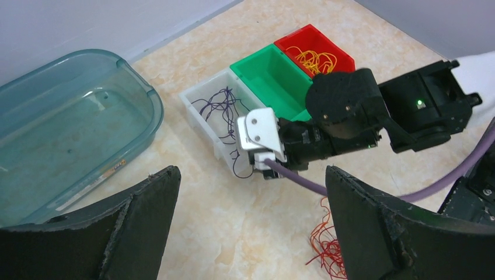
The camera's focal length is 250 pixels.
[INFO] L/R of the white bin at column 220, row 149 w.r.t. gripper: left
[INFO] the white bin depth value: 43.6cm
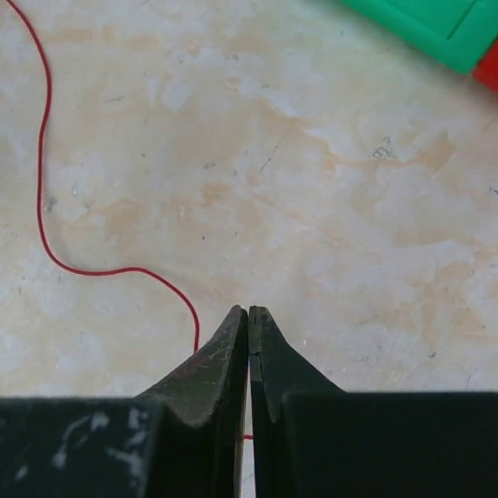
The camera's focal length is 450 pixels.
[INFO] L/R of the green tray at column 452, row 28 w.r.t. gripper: right
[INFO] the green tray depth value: 18.7cm
